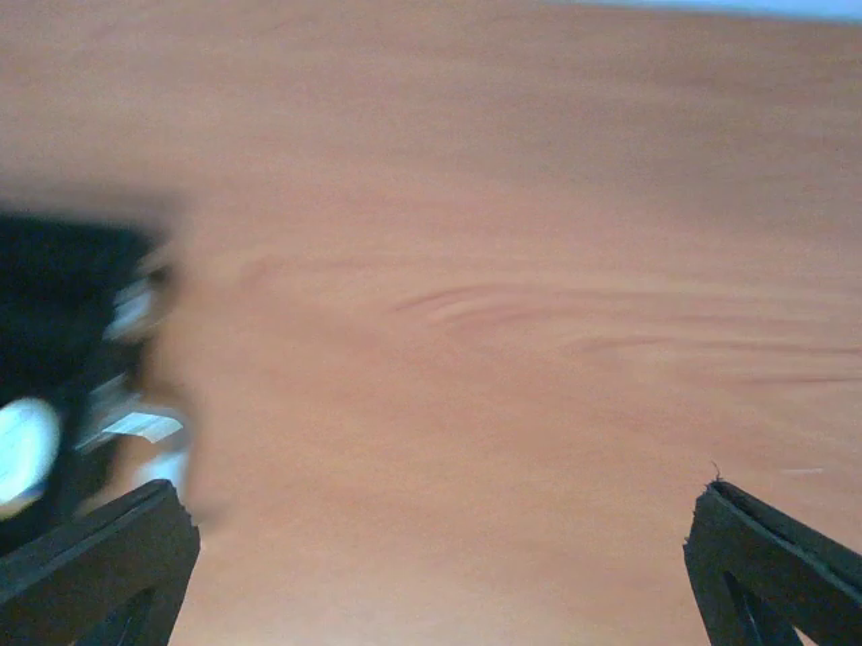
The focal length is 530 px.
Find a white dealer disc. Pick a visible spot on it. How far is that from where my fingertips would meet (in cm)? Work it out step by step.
Where the fingertips would meet: at (437, 509), depth ≈ 9.5 cm
White dealer disc: at (28, 420), depth ≈ 27.6 cm
Ahead = object depth - fingertip depth = 27.6 - 9.5 = 18.1 cm
Right of the fingertips ≈ -21.4 cm
Down from the fingertips ≈ 1.8 cm
Straight-line distance = √(ahead² + right² + down²) = √(18.1² + (-21.4)² + 1.8²) = 28.1 cm
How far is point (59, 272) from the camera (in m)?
0.303
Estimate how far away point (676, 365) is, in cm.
24.9
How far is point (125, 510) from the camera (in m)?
0.077
